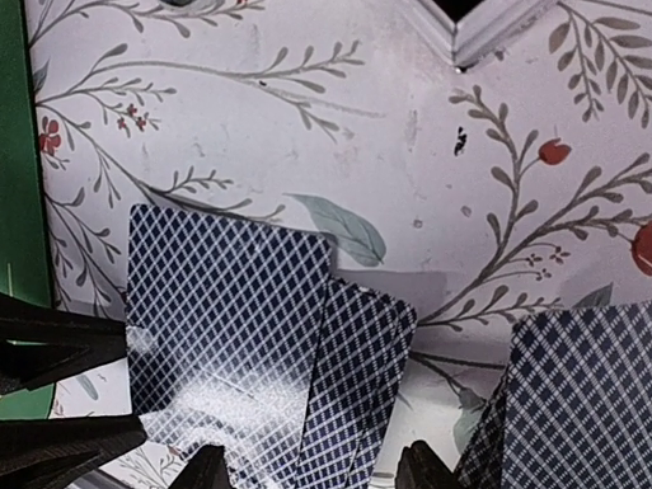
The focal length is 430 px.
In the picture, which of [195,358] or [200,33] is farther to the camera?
[195,358]

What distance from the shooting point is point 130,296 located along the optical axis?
125 mm

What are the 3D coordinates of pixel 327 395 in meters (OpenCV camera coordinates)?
(0.001, 0.040, 0.110)

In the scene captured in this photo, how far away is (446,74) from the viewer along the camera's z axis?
84 mm

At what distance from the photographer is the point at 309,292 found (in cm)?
10.9

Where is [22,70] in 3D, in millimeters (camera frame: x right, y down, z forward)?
(-115, -67, 128)

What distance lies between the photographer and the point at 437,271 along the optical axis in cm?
9.8

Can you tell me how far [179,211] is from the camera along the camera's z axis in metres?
0.117

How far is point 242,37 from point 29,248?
0.437 ft

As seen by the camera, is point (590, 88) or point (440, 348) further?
point (440, 348)

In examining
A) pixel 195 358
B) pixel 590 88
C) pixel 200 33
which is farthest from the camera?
pixel 195 358

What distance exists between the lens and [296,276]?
109mm

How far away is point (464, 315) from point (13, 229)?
184 mm

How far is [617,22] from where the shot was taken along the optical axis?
0.218ft

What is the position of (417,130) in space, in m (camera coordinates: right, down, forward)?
(0.020, -0.025, 0.090)

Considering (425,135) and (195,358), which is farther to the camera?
(195,358)

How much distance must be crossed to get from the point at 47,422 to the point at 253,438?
63 millimetres

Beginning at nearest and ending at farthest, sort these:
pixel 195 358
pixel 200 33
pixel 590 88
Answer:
1. pixel 590 88
2. pixel 200 33
3. pixel 195 358

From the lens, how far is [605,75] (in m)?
0.071

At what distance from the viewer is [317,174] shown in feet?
0.334

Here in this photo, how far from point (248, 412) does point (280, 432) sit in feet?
0.038

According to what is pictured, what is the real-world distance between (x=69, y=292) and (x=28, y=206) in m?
0.040

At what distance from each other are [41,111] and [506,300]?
166mm
